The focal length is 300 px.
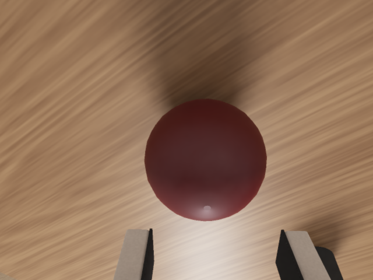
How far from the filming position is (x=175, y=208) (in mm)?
128

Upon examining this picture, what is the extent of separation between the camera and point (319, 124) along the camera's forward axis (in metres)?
0.16

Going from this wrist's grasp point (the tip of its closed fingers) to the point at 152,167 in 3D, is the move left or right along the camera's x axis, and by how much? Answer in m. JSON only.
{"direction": "left", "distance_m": 0.025}

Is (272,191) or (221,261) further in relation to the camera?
(221,261)

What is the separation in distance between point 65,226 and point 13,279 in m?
2.30

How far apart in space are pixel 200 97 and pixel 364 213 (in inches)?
5.96

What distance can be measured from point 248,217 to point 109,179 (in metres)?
0.10

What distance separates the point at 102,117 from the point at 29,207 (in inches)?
4.06

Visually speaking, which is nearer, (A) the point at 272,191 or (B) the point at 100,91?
(B) the point at 100,91

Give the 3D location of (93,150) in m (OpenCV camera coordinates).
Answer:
(-0.055, 0.006, 0.179)

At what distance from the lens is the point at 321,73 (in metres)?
0.14

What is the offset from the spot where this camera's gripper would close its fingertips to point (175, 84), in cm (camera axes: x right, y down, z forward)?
(-1.6, -6.6, 4.1)

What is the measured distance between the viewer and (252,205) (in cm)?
20.9

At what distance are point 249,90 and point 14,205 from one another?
179 mm

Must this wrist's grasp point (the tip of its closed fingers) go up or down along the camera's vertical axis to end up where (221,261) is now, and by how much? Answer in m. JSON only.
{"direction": "down", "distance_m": 0.066}

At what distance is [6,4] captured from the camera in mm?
127

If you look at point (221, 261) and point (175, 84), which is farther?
point (221, 261)

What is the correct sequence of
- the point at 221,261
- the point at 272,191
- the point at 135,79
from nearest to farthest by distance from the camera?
the point at 135,79 → the point at 272,191 → the point at 221,261

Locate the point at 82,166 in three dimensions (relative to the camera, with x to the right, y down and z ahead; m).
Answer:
(-0.065, 0.016, 0.188)

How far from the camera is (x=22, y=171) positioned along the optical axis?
191 millimetres

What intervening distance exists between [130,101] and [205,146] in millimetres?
59

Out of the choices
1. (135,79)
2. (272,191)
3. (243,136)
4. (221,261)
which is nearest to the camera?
(243,136)

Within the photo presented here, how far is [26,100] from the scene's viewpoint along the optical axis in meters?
0.16

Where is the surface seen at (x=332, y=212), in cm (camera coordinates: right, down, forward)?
(10.3, 5.1, 21.3)

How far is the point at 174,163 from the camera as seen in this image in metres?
0.12

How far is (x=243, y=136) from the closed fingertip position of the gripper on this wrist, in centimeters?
4.3

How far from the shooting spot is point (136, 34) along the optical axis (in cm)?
13.4
